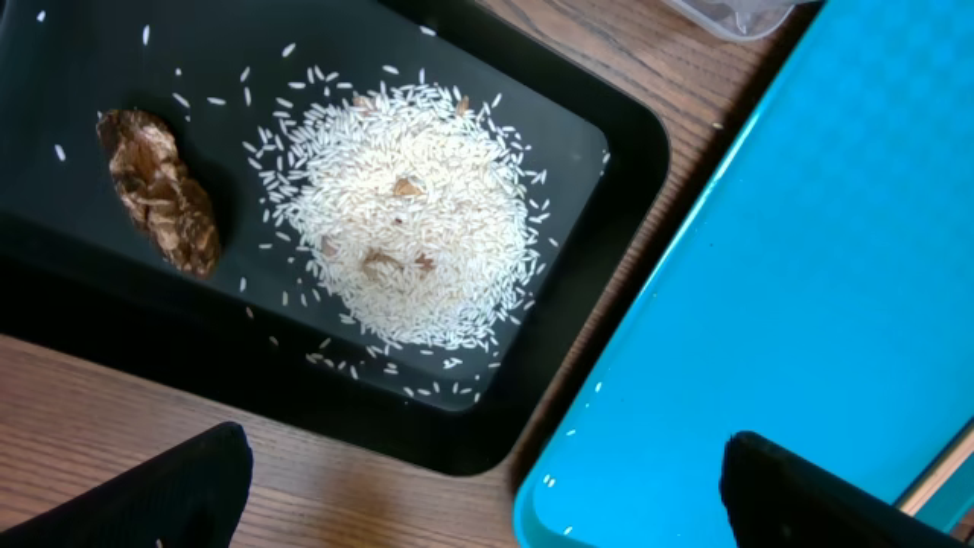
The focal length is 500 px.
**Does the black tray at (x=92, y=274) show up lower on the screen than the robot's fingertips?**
No.

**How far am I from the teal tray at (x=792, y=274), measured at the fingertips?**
Around 24.8 centimeters, I'd say.

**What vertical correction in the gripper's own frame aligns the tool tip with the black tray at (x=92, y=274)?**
Move 2.3 centimeters down.

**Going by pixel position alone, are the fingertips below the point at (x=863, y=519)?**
No.

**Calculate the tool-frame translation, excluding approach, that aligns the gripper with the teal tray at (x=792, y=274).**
Move 16.9 centimeters right and 4.8 centimeters down.

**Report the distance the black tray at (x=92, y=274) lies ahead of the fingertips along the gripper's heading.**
Approx. 12.4 centimeters.

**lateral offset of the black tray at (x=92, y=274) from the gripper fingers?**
From here, 17.6 centimeters left.

